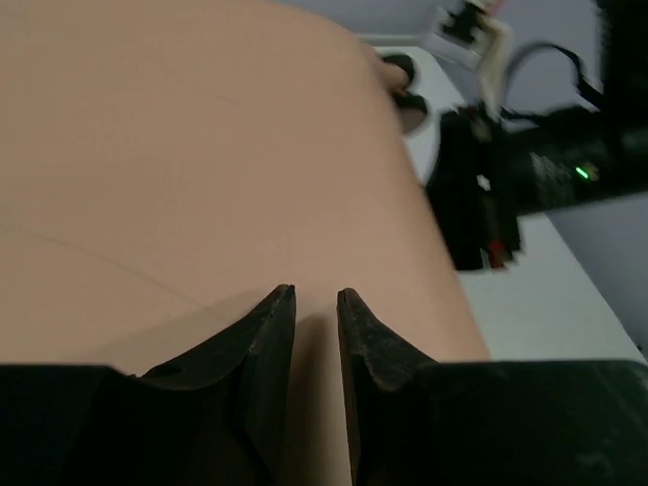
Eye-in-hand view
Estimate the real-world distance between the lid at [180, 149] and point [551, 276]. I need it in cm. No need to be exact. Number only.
60
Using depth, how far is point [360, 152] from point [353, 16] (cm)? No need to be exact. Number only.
54
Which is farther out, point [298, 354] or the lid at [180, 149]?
lid at [180, 149]
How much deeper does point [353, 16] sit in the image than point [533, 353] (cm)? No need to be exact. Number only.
12
